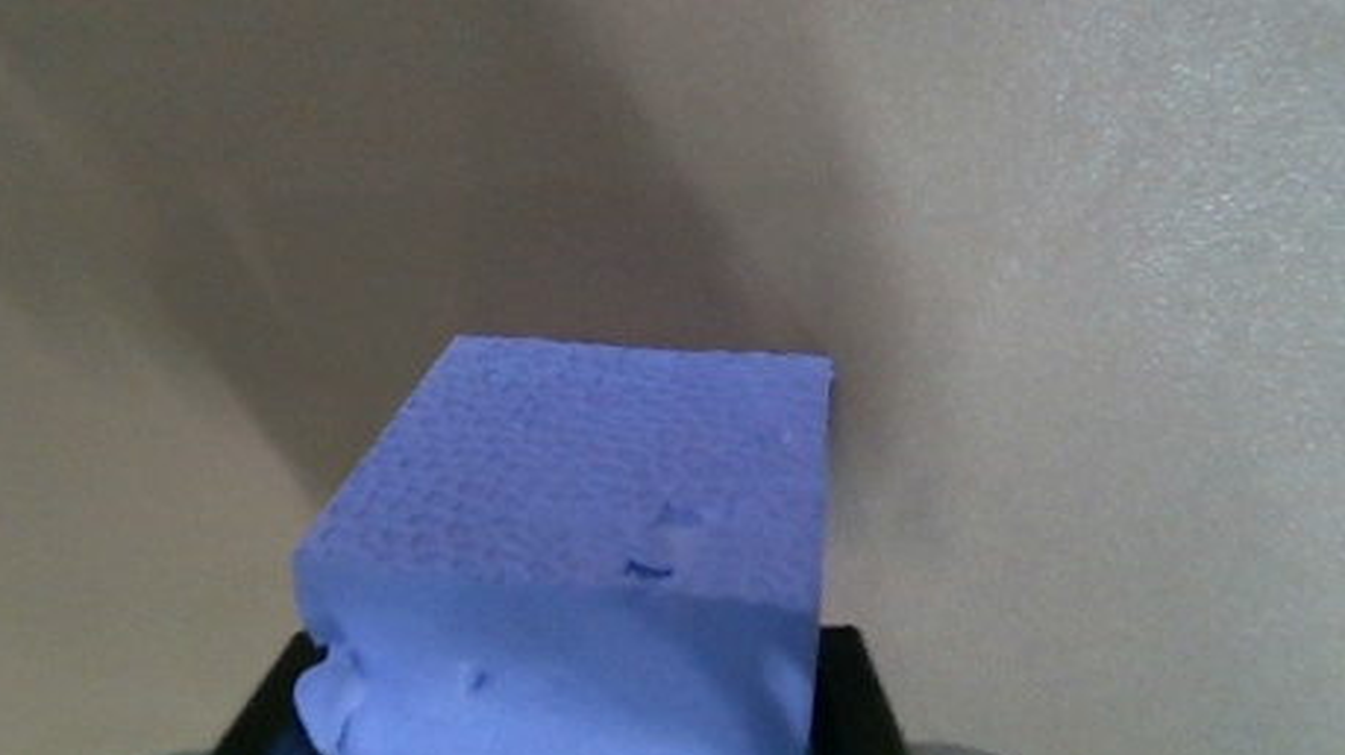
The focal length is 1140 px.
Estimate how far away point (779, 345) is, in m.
0.170
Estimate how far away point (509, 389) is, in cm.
15.9
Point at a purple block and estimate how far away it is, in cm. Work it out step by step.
Pixel: (559, 586)
Edge pixels: (319, 639), (812, 668)
Size in pixels = √((812 - 319)² + (668 - 639)²) = 494 px
Real size ≈ 5.4 cm
Depth = focal length × real size / size in pixels = 1140 × 5.4 / 494 = 12.5 cm
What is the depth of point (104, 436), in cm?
19.5
